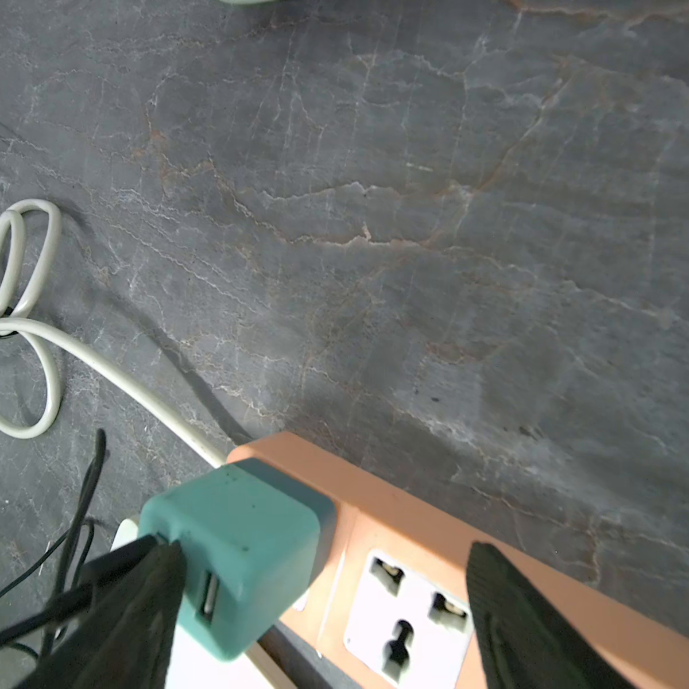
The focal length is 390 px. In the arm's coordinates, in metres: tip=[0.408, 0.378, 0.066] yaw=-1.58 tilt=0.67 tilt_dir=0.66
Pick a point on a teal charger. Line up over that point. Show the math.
Teal charger: at (253, 525)
Where the gripper would land: (367, 525)
Offset right in the picture: about -0.020 m
Offset up in the picture: about 0.007 m
Picture right, in the arm's axes = (cos(yaw), sin(yaw)) = (cos(-1.58), sin(-1.58)) = (-0.009, -1.000)
Picture up, in the arm's axes = (-sin(yaw), cos(yaw)) = (1.000, -0.009)
Move = offset right * picture right + offset up * picture up = -0.020 * (-0.009, -1.000) + 0.007 * (1.000, -0.009) = (0.007, 0.020) m
Target = tip + move = (0.408, 0.378) + (0.007, 0.020) = (0.415, 0.398) m
Distance to move = sqrt(0.007^2 + 0.020^2) = 0.021 m
Lined up before moving (within 0.02 m)? 0.021 >= 0.02, so no
